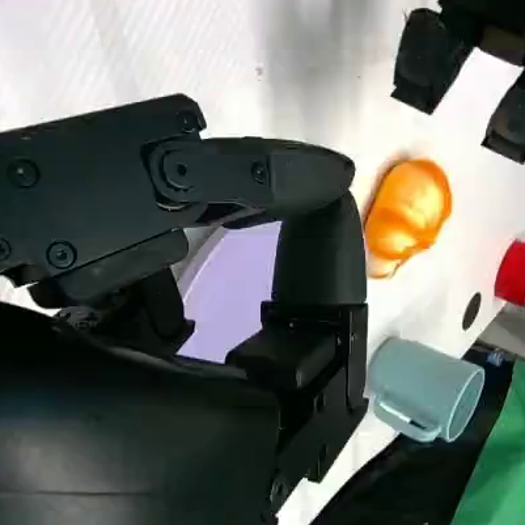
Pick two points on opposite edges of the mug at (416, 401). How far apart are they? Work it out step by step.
Physical size ≈ 9.0 cm
Edge pixels: (404, 434), (436, 351)
Size in the image = sqrt((436 - 404)^2 + (434 - 351)^2) = 89 px
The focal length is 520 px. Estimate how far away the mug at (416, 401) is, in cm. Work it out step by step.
Distance = focal length * physical size / size in the image = 520 * 9.0 / 89 = 52.6 cm
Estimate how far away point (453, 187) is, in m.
0.551
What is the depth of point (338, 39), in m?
0.330
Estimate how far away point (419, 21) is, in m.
0.243
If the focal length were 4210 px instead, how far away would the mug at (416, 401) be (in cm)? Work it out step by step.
Distance = focal length * physical size / size in the image = 4210 * 9.0 / 89 = 425.7 cm
